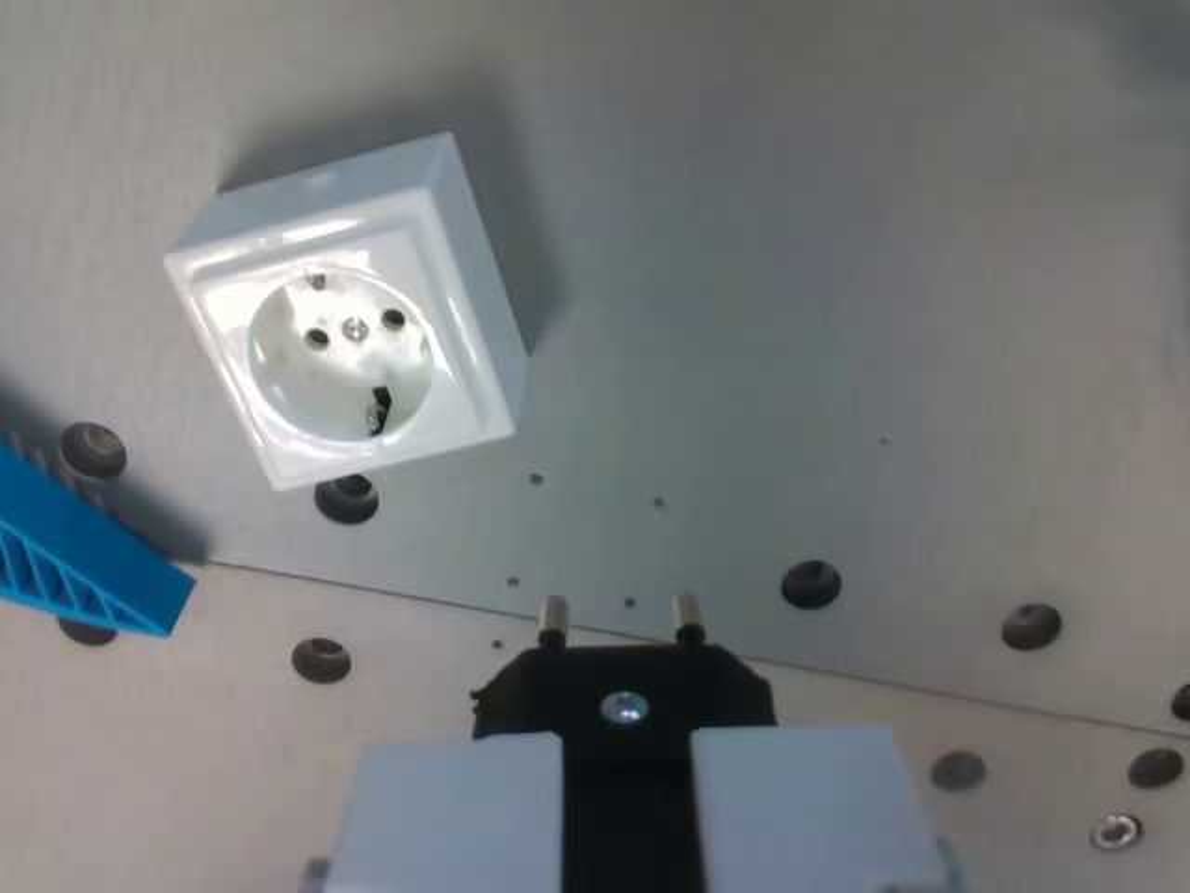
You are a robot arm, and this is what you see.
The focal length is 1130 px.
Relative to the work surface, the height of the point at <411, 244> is 0.05 m.
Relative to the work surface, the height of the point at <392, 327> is 0.03 m.
